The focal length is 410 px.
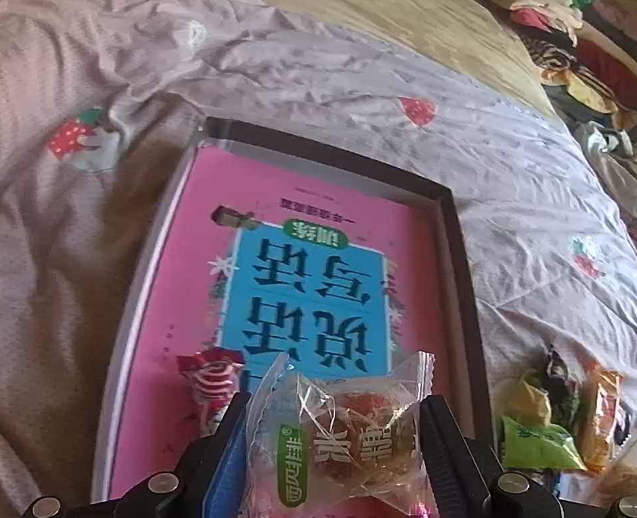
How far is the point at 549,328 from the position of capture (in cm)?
32.8

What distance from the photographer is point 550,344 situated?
1.059 ft

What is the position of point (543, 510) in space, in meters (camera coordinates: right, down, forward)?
(0.043, 0.048, 0.060)

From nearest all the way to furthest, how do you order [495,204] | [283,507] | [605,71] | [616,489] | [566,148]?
[283,507], [616,489], [495,204], [566,148], [605,71]

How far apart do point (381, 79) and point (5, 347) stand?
20.72 inches

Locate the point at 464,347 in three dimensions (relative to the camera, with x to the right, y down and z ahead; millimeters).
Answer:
(105, 63, 281)

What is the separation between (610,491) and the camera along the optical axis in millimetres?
135

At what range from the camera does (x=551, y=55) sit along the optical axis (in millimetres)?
1314

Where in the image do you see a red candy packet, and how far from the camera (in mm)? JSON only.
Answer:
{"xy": [211, 385], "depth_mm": 204}

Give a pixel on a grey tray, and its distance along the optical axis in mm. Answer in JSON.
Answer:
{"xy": [459, 268], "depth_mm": 317}

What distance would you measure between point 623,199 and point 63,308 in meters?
1.587

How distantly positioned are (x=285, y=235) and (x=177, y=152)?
114mm

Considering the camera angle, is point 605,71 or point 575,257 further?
point 605,71

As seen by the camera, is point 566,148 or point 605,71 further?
point 605,71

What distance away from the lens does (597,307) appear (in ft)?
1.276

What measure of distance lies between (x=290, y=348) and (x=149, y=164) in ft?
0.597

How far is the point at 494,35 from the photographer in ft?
3.409

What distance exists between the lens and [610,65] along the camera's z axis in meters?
1.323

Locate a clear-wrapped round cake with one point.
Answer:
(345, 445)

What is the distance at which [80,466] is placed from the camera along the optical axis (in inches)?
6.69
